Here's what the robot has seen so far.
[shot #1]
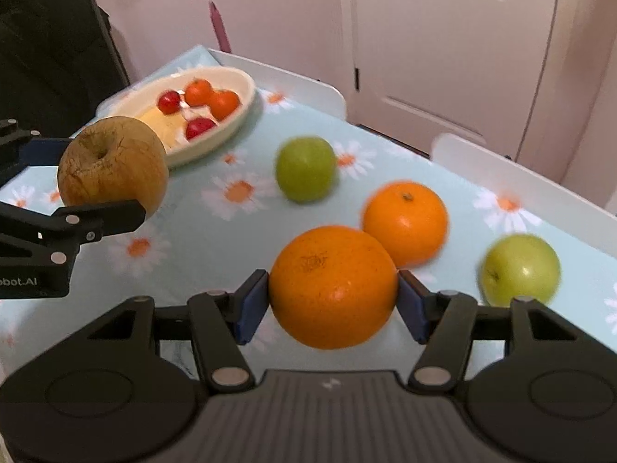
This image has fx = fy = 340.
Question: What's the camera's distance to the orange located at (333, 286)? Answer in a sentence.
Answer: Its depth is about 0.118 m.

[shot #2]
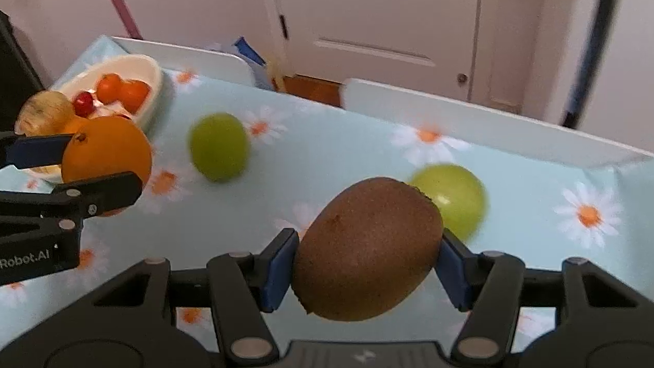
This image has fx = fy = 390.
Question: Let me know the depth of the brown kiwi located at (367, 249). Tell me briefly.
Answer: 0.118 m, roughly.

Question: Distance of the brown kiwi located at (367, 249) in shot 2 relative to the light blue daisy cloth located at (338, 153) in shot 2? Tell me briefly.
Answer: ~0.199 m

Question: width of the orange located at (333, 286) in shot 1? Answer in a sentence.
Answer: It's about 0.049 m across.

